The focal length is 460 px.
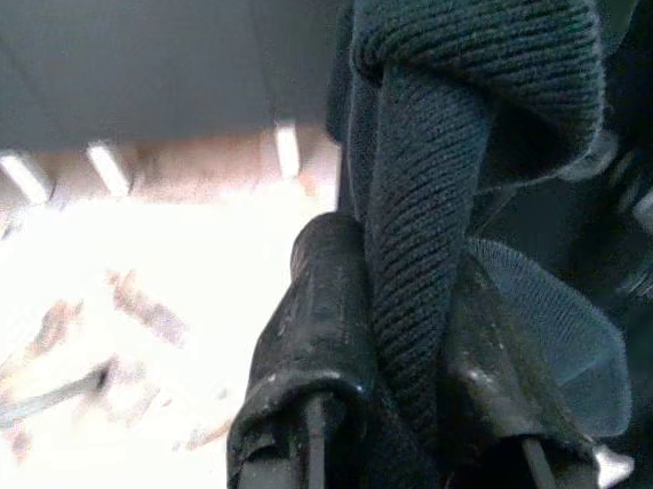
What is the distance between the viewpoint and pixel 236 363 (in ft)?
2.704

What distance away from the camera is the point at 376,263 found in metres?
0.061

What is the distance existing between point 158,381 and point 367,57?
0.857 metres

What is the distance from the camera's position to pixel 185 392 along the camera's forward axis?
0.801m

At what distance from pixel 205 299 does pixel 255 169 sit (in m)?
0.358

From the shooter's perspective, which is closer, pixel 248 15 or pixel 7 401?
pixel 248 15

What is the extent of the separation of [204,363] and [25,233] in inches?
22.09

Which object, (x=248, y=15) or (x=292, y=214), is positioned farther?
(x=292, y=214)

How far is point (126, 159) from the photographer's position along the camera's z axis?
3.573 feet

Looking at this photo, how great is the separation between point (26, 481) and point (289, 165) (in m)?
0.741

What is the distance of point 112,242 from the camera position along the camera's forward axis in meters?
1.015

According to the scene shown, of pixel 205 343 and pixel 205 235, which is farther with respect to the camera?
pixel 205 235

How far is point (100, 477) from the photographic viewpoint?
2.408ft

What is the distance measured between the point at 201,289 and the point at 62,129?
381 mm

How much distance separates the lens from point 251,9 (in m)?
0.664

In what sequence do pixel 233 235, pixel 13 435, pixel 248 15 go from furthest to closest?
pixel 233 235, pixel 13 435, pixel 248 15

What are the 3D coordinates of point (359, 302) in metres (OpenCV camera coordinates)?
(0.004, 0.008, 0.060)

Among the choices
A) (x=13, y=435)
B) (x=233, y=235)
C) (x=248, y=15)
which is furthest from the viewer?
(x=233, y=235)

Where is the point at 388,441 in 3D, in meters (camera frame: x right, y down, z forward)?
(0.008, 0.025, 0.058)

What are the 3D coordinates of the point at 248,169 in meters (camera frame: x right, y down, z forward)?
(-0.186, -0.178, 1.114)

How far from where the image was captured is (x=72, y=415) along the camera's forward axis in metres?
0.796

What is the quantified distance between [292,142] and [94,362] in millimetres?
569

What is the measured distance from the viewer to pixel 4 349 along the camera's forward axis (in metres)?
0.882
